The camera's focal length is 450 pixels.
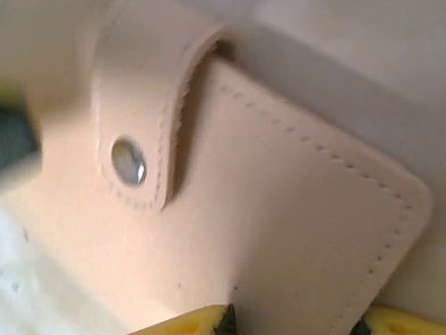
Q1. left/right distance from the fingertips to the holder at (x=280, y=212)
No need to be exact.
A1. left by 3 mm

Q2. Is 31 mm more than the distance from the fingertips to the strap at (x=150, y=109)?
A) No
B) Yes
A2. A

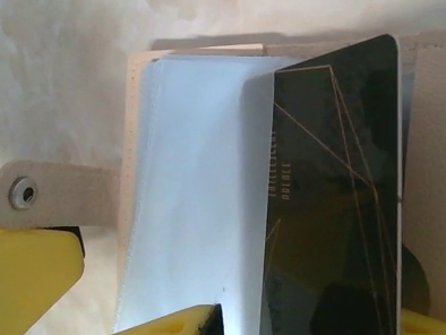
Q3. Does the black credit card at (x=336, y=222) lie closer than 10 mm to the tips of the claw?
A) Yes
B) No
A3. B

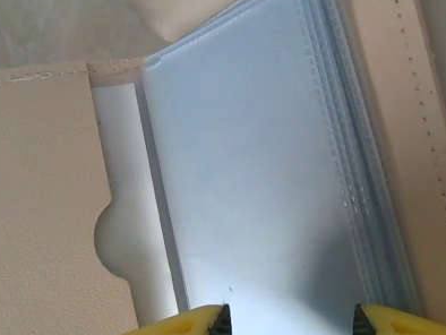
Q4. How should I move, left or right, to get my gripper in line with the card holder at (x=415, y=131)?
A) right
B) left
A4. A

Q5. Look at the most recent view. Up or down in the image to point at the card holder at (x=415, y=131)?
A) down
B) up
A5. B

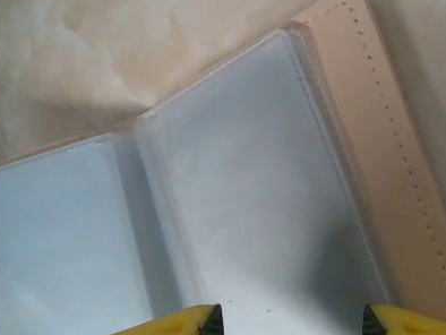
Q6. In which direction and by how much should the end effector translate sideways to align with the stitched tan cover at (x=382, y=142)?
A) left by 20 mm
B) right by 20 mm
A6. B

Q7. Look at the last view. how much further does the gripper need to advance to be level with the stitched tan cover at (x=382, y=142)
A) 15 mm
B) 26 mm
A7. B

